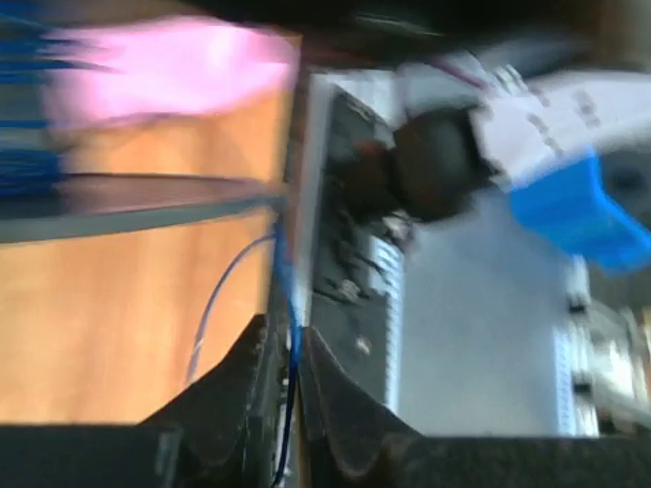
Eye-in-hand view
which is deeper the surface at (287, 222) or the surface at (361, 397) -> surface at (287, 222)
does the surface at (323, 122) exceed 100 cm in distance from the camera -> no
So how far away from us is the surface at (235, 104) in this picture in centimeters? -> 46.0
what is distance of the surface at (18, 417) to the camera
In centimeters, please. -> 30.3
